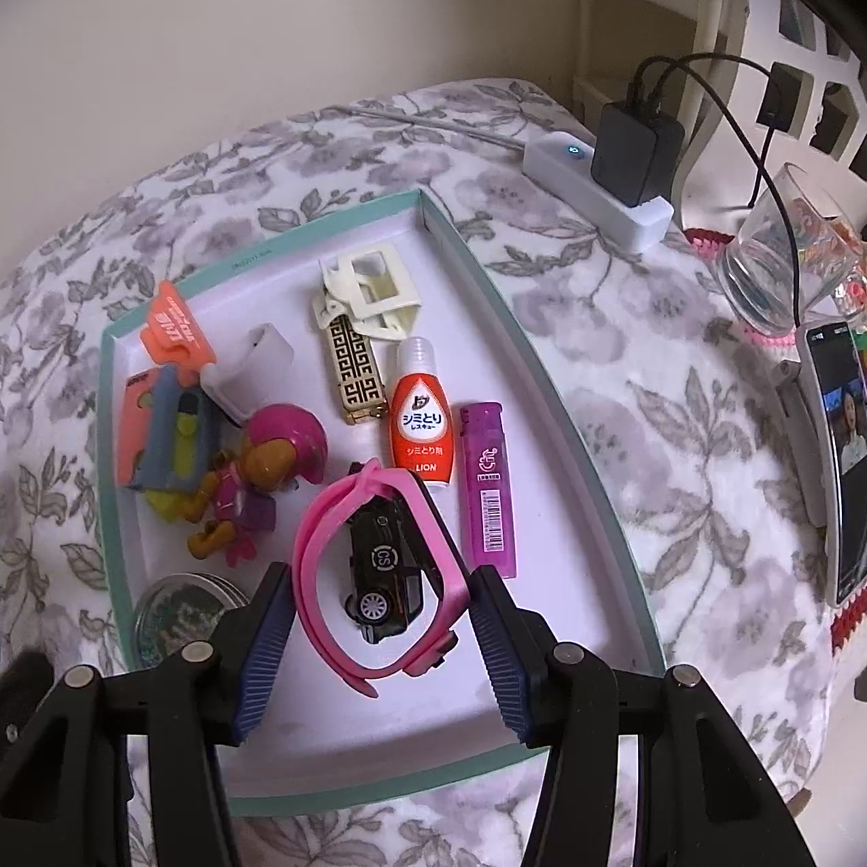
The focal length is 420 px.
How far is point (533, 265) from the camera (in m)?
0.22
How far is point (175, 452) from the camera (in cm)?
19.2
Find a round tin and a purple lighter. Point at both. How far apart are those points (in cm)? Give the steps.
Round tin: pixel (181, 609), depth ≈ 16.5 cm
Purple lighter: pixel (486, 487), depth ≈ 17.4 cm
Offset in the image plane ≈ 14.5 cm
Depth offset = 17.4 - 16.5 = 0.9 cm
Total distance = √(offset in the image plane² + depth offset²) = √(14.5² + 0.9²) = 14.5 cm
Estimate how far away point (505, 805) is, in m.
0.14
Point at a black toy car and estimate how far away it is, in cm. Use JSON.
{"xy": [386, 573], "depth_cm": 15.3}
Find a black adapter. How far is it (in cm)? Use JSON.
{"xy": [636, 154], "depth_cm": 15.7}
